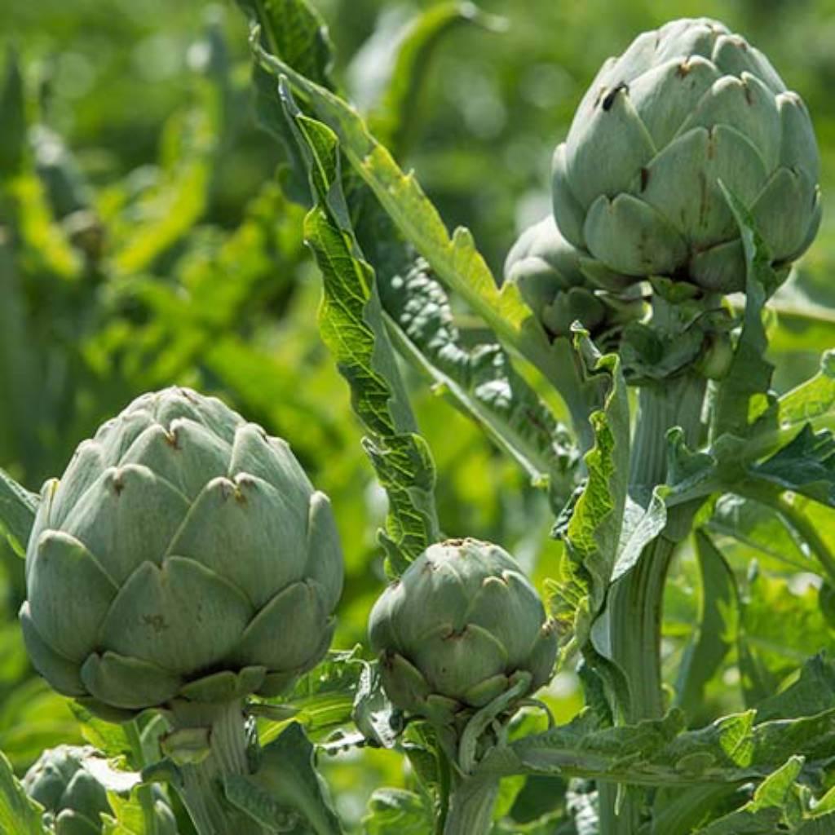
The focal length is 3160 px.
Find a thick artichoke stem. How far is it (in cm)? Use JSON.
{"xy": [659, 552], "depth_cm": 110.9}
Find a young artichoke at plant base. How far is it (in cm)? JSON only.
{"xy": [180, 561], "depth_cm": 95.9}
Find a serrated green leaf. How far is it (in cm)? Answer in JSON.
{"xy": [368, 354], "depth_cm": 106.7}
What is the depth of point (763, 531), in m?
1.183
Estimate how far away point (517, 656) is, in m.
1.004
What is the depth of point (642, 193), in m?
1.060
